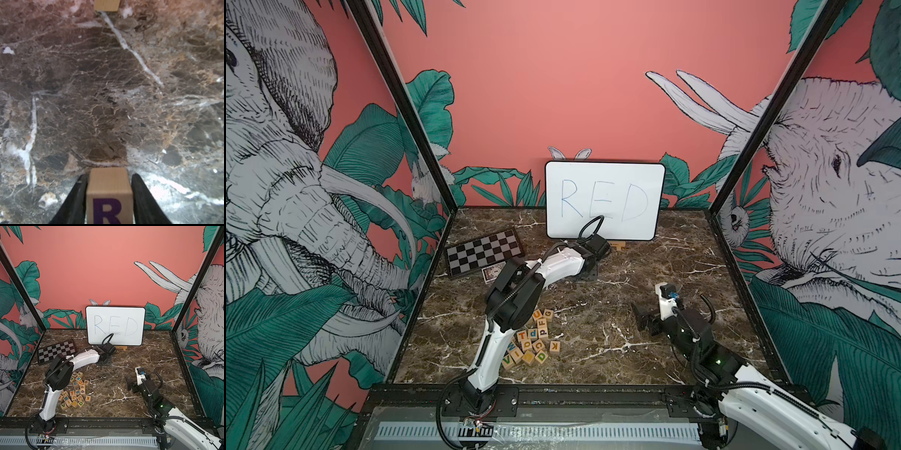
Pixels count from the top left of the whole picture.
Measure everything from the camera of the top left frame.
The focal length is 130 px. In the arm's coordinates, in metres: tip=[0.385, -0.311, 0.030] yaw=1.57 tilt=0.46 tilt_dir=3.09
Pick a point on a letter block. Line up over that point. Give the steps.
Letter block: pixel (109, 186)
Spot straight below the gripper: (107, 179)
Offset right in the image ≈ 0.001 m
Offset up in the image ≈ 0.005 m (as if seen from straight overhead; perspective puts the point's pixel below the landing spot)
Image right, in the arm's axes = (cos(yaw), sin(yaw)) = (cos(1.57), sin(1.57)) = (0.001, 1.000)
Image up, in the arm's axes = (-sin(yaw), cos(yaw)) = (-1.000, 0.001)
Move = offset right × image right + offset up × image up = 0.001 × (0.001, 1.000) + 0.005 × (-1.000, 0.001) = (-0.005, 0.001) m
Target = tip + move = (0.385, -0.311) + (-0.005, 0.001) = (0.380, -0.310) m
Length of the move = √((-0.005)² + 0.001²) = 0.005 m
Lined up to begin with (within 0.02 m)? 0.005 < 0.02, so yes
